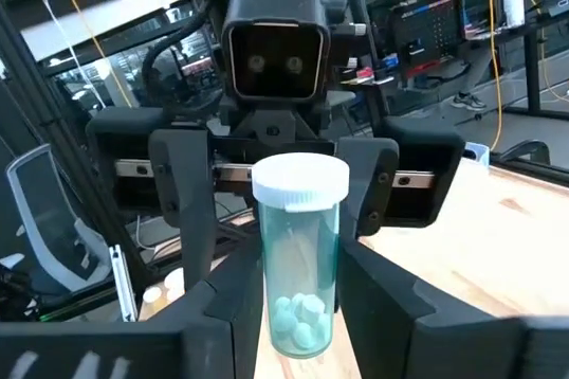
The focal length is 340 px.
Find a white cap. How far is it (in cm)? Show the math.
Position in the image: (300, 180)
Edge pixels: (252, 182), (348, 182)
Apparent span = 348 - 252 = 96 px
True span ~ 2.6 cm
Depth = focal length * true span / apparent span = 340 * 2.6 / 96 = 9.2 cm
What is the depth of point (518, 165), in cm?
60.6
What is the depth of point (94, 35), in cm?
315.3
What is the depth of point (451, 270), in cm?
45.1
